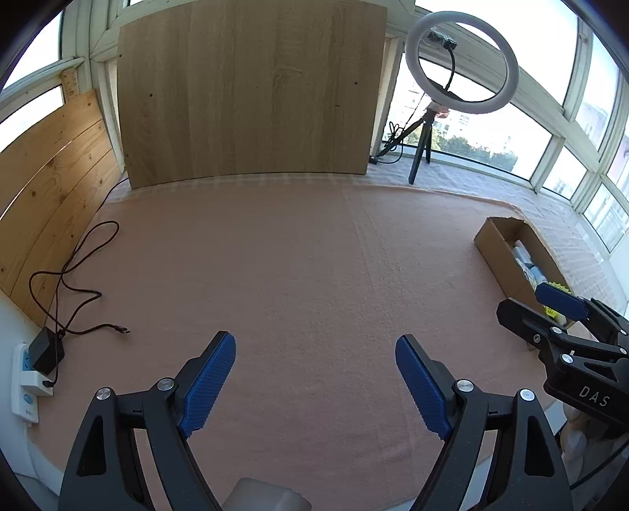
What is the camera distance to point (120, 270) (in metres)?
0.290

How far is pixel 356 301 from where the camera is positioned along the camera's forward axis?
0.308m

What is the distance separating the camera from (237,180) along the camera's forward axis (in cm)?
45.5

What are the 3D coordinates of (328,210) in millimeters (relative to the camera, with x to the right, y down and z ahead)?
(22, -101, 416)

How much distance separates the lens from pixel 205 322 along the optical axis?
26.5cm

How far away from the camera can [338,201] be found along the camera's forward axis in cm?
43.7

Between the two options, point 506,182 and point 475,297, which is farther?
point 506,182

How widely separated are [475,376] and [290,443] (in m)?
0.247

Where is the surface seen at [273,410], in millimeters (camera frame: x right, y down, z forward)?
(-44, 146, 214)

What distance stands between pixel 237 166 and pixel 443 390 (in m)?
0.510

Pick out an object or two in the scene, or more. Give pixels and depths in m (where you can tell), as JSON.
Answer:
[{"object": "box", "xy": [495, 252], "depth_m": 0.353}, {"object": "dark cable", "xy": [79, 256]}, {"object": "power strip", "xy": [28, 377]}]

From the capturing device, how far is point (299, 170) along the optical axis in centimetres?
48.9

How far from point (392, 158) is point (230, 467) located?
72.9 cm

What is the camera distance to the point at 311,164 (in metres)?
0.483

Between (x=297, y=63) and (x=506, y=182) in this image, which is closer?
(x=297, y=63)

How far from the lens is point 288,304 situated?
295 mm

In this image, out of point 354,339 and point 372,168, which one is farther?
point 372,168

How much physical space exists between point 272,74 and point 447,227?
1.492 feet
